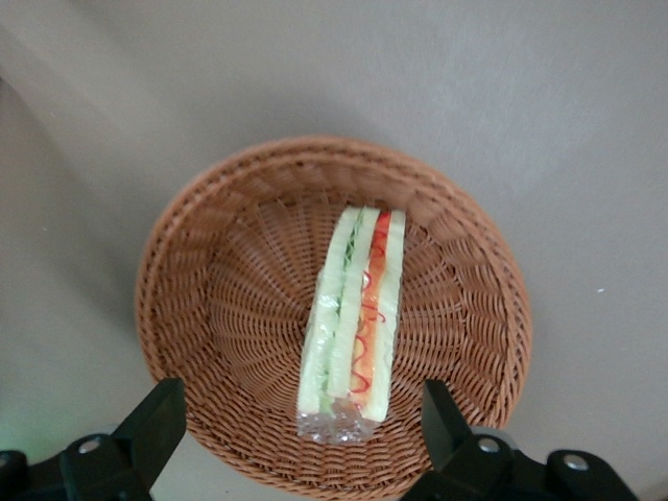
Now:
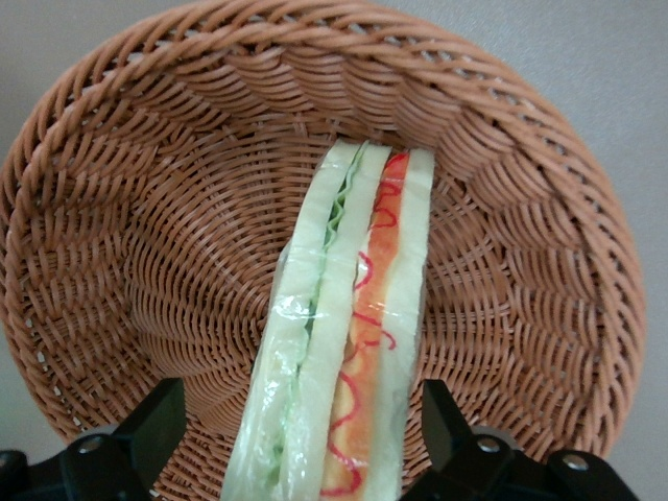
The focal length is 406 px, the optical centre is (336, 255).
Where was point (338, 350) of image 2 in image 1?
[354, 322]
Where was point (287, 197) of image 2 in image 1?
[317, 241]
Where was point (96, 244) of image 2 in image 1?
[193, 275]
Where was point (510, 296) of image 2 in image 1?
[461, 298]
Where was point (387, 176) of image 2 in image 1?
[378, 227]
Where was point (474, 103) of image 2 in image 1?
[421, 191]
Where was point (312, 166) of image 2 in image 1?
[332, 221]
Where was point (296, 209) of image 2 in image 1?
[324, 248]
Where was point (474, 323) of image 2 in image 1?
[439, 316]
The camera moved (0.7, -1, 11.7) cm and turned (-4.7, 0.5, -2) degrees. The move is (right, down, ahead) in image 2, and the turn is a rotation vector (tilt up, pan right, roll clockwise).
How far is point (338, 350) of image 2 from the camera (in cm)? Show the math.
Match in image 1: (354, 322)
Lens distortion: small
Corrected for the turn = (354, 322) rotated by (4.7, -0.5, 2) degrees = (349, 289)
Shift in y = 289 - 350 = -61 px
Pixels from centre = 289 - 255 = 34 px
Depth = (focal length × move down - pixels from centre × move ahead) / shift = (406 × (-1) - 34 × 11.7) / (-61) = (-406 - 397.8) / (-61) = -803.8 / (-61) = 13.2 cm
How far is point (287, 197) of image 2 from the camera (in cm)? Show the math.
Match in image 1: (317, 241)
Lens distortion: small
Corrected for the turn = (317, 241) rotated by (4.7, -0.5, 2) degrees = (314, 207)
Shift in x = 314 - 287 = 27 px
Pixels from centre = 314 - 336 = -22 px
Depth = (focal length × move right - pixels from centre × move ahead) / shift = (406 × 0.7 - (-22) × 11.7) / 27 = (284.2 - (-257.4)) / 27 = 541.6 / 27 = 20.1 cm
